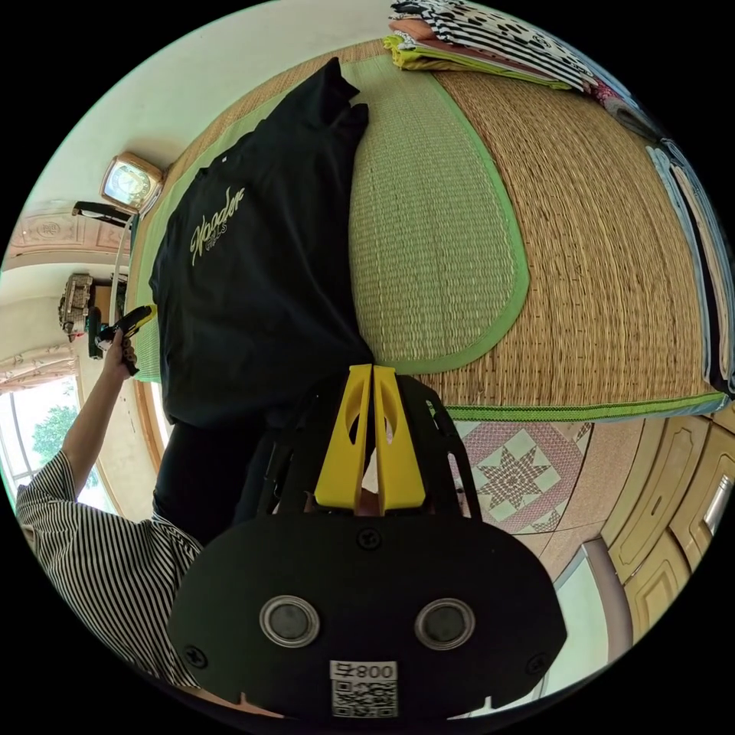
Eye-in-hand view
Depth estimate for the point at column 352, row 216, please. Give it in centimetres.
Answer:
19.1 cm
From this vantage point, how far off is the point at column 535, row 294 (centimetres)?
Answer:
14.4 cm
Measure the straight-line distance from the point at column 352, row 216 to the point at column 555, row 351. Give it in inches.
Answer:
9.2 in
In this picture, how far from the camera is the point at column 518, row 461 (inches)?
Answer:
24.7 in
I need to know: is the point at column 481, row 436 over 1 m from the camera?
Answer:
no
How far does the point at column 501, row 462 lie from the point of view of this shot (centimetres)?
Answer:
65.1 cm
